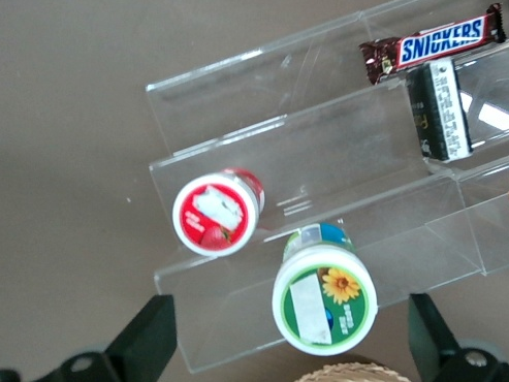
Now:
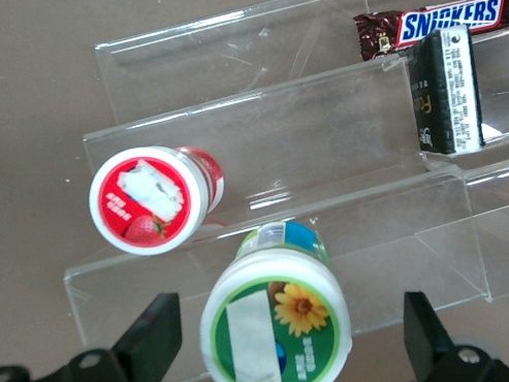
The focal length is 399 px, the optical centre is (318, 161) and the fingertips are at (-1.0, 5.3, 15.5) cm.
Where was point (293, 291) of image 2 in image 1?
[334, 273]
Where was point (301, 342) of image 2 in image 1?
[343, 307]
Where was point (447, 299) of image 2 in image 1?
[451, 276]
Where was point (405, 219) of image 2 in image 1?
[412, 215]
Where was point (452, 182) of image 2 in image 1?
[448, 183]
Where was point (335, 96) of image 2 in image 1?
[349, 117]
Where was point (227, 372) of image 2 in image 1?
[294, 331]
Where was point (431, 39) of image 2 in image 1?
[423, 71]
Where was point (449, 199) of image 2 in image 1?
[446, 197]
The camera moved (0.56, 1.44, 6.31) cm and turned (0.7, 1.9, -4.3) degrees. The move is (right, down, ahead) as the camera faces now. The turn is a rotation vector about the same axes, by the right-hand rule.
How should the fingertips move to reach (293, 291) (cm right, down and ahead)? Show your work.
Match in image 1: (334, 273)
Lens distortion: small
With the camera's turn undone = (334, 273) rotated by (-0.7, -1.9, 4.3) degrees = (312, 279)
Parallax in x = 312 - 293 = 19 px
Pixels from centre = 312 - 318 = -6 px
Depth = (focal length * move right - pixels from centre * move ahead) / parallax = (399 * 0.56 - (-6) * 6.31) / 19 = (223.44 - (-37.86)) / 19 = 261.3 / 19 = 13.8 cm
Right of the camera = (x - centre x) * depth / focal length = (293 - 318) * 13.8 / 399 = -0.9 cm
Down from the camera = (y - centre y) * depth / focal length = (291 - 161) * 13.8 / 399 = 4.5 cm
From the fingertips = (right, down, depth) - fingertips = (-0.9, 4.5, 13.8) - (-1.0, 5.3, 15.5) = (0.1, -0.8, -1.7) cm
Between the fingers? maybe
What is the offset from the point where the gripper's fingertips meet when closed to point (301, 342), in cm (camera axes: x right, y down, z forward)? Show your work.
Match in image 1: (343, 307)
Lens distortion: small
With the camera's turn undone = (343, 307) rotated by (-0.7, -1.9, 4.3) degrees = (319, 313)
Parallax in y = 313 - 342 = -29 px
Pixels from centre = 313 - 161 = 152 px
Depth = (focal length * move down - pixels from centre * move ahead) / parallax = (399 * 1.44 - 152 * 6.31) / (-29) = (574.56 - 959.12) / (-29) = -384.56 / (-29) = 13.3 cm
Right of the camera = (x - centre x) * depth / focal length = (301 - 318) * 13.3 / 399 = -0.6 cm
Down from the camera = (y - centre y) * depth / focal length = (342 - 161) * 13.3 / 399 = 6.0 cm
From the fingertips = (right, down, depth) - fingertips = (-0.6, 6.0, 13.3) - (-1.0, 5.3, 15.5) = (0.4, 0.7, -2.2) cm
Between the fingers? yes
